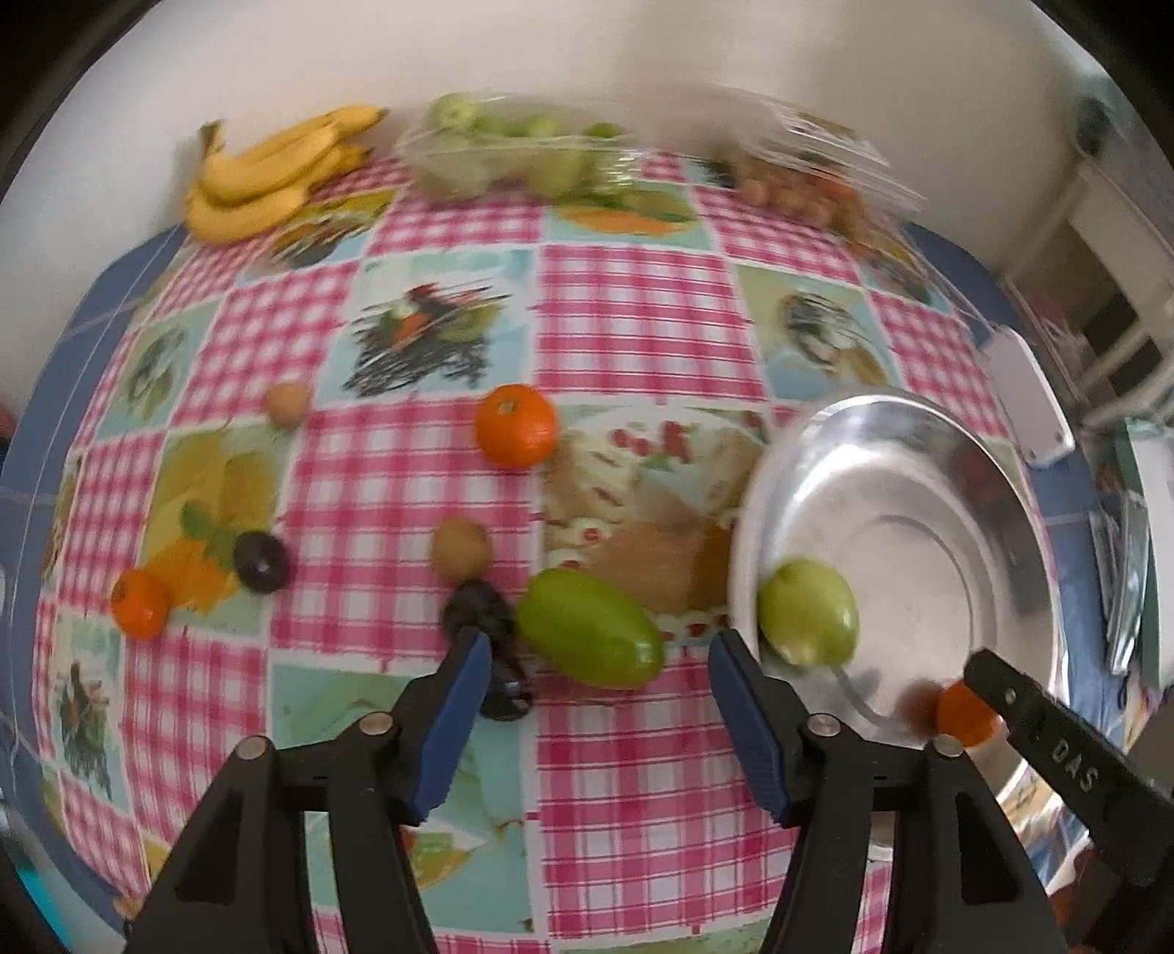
How much jaw opening does the green mango at [591, 628] require? Report lengths in centimeters.
Around 3.6cm across.
Who's closer to the camera, the checked tablecloth at [639, 316] or the green mango at [591, 628]?
the green mango
What does the green mango at [591, 628] measure lengthwise? Report lengths in centimeters.
I'd say 5.7cm.
